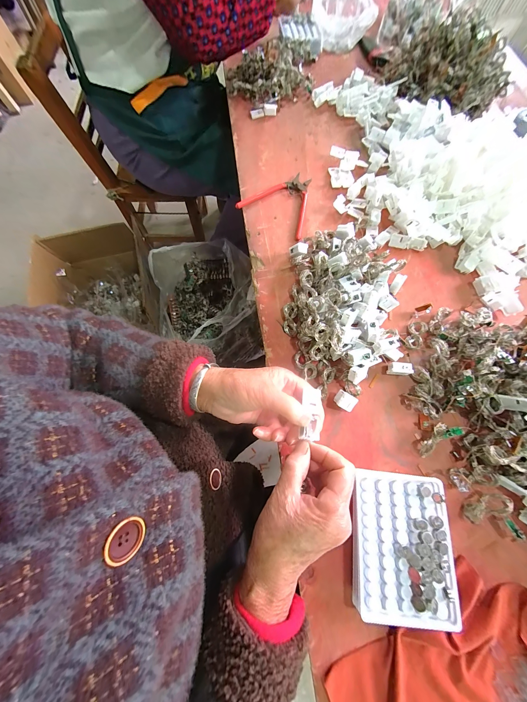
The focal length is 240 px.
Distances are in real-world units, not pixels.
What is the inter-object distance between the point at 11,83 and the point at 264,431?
2.52m

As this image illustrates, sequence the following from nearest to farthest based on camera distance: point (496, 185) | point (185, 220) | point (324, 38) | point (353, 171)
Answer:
point (496, 185) → point (353, 171) → point (324, 38) → point (185, 220)

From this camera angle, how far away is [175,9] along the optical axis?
43.7cm

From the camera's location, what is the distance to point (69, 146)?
4.483ft

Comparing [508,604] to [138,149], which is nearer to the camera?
[508,604]

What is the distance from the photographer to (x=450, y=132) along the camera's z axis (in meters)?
0.43

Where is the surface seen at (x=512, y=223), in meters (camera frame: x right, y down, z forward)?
(0.393, -0.202, 0.376)

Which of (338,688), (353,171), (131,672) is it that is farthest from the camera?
(353,171)

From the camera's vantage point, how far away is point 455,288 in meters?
0.38

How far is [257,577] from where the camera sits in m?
0.20

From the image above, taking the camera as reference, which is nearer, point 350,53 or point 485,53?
point 485,53

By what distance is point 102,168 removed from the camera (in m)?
0.76

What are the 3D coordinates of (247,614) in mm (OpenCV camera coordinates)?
(-13, 211, 190)

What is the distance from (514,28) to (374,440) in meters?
2.68

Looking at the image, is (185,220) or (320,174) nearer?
(320,174)

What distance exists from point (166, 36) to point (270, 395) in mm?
805

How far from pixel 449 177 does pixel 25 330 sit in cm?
61.3

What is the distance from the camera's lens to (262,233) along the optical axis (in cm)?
41.4

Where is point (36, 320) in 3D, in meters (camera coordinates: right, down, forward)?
(-0.230, -0.031, 0.241)

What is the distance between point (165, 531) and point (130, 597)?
3.2cm

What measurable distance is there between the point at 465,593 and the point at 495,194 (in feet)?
1.78

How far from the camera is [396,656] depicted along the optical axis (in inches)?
9.17

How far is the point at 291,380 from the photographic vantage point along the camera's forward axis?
266mm
